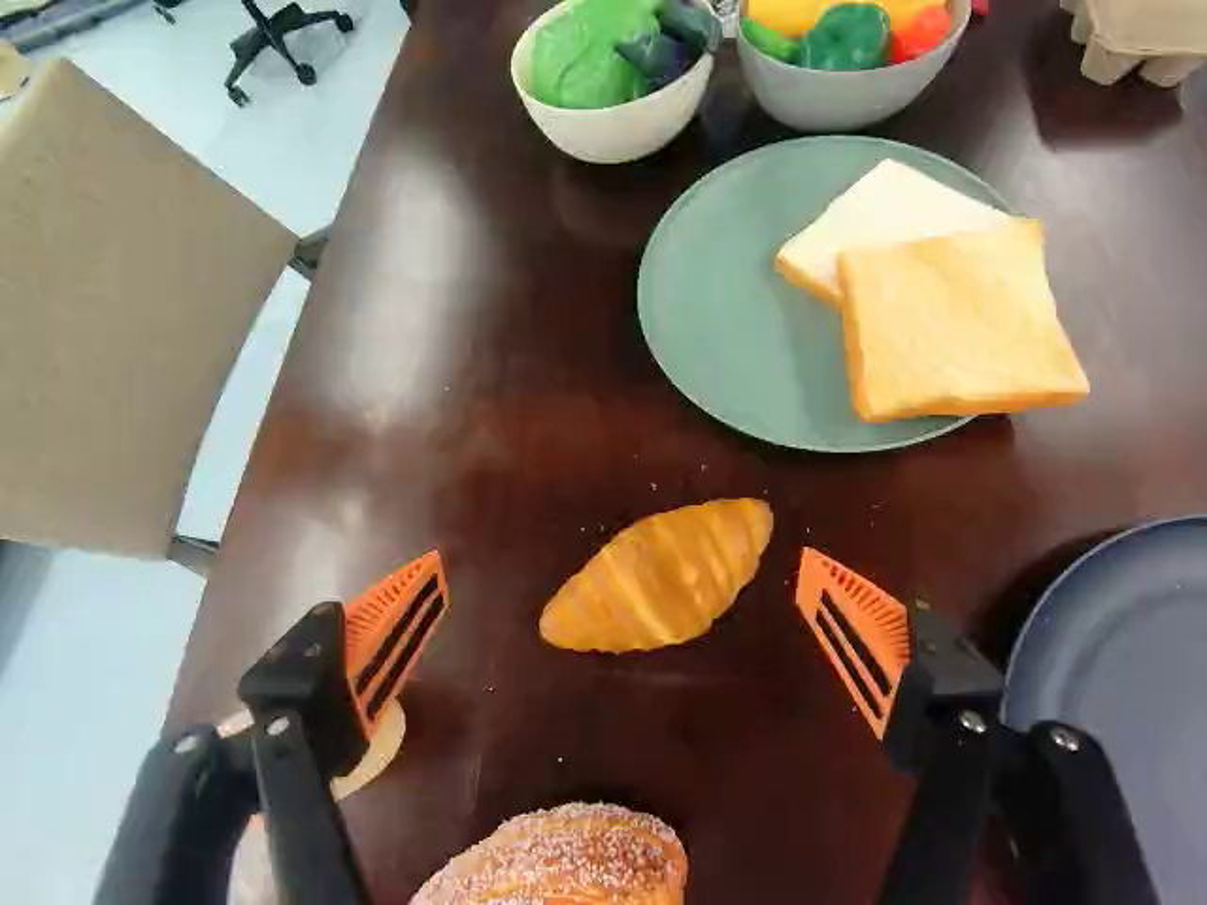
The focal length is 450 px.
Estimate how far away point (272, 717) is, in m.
0.102
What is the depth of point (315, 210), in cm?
160.0
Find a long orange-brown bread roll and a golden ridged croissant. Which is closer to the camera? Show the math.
Long orange-brown bread roll: at (572, 853), depth: about 19.0 cm
Golden ridged croissant: at (676, 566), depth: about 23.1 cm
Compare the depths: 19.0 < 23.1
Closer to the camera: long orange-brown bread roll
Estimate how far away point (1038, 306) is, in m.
0.247
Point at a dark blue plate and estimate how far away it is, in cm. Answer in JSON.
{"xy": [1107, 658], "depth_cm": 21.5}
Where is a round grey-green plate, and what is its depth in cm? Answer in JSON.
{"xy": [744, 340], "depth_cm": 31.1}
